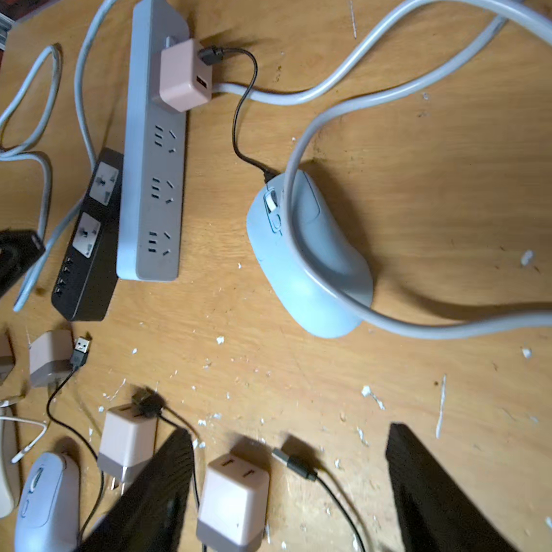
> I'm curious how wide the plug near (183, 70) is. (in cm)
4.1 centimetres
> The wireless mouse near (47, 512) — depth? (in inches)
11.6 inches
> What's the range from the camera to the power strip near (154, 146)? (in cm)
27.2 centimetres
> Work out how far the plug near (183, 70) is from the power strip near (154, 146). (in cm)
6.1 centimetres
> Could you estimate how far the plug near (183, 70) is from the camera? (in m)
0.251 metres
